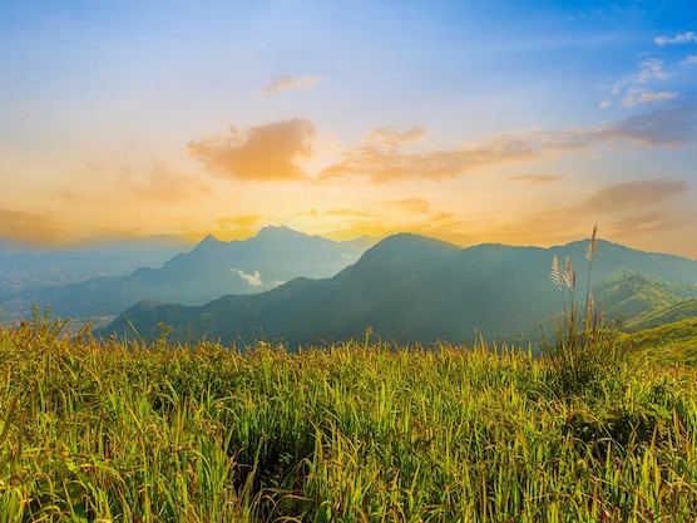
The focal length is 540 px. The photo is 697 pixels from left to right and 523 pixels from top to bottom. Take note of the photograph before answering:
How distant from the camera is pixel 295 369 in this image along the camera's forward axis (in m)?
8.43

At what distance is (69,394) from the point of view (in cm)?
701

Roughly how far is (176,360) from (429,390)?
13.2 feet

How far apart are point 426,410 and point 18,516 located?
14.5 feet

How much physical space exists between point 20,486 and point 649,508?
15.5ft

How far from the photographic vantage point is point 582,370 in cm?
885

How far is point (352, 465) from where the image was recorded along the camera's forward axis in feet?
15.9

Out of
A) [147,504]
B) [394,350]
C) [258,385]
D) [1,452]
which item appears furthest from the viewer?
[394,350]

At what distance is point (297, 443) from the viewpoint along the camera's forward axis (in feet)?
19.4

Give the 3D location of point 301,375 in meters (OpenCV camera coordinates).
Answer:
(-0.70, 1.72, 8.10)

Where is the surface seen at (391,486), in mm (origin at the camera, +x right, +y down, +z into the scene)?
(343, 1777, 4262)

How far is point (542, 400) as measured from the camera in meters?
7.46

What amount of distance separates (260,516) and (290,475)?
45 centimetres

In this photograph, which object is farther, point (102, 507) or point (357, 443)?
point (357, 443)

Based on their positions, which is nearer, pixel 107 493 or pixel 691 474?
pixel 107 493

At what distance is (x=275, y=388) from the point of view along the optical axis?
7.29 meters

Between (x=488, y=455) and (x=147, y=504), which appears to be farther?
(x=488, y=455)

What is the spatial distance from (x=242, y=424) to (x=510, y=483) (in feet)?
9.68

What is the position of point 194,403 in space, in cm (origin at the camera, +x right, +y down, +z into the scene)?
(-189, 175, 666)

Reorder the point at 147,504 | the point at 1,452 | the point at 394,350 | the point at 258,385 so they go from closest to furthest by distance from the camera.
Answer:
the point at 147,504, the point at 1,452, the point at 258,385, the point at 394,350

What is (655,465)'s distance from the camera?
15.2 feet

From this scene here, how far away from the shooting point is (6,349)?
839 centimetres

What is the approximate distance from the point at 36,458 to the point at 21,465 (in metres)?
0.13
